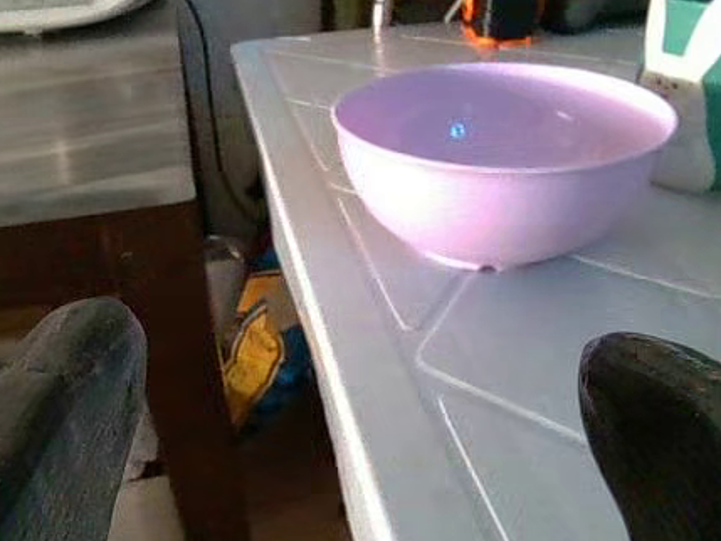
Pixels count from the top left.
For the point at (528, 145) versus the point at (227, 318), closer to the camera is the point at (528, 145).
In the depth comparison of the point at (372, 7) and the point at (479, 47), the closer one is the point at (479, 47).
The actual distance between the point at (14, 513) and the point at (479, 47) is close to 0.65m.
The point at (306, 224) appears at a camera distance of 0.35m.
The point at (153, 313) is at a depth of 0.47m.
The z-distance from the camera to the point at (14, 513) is 0.06m.
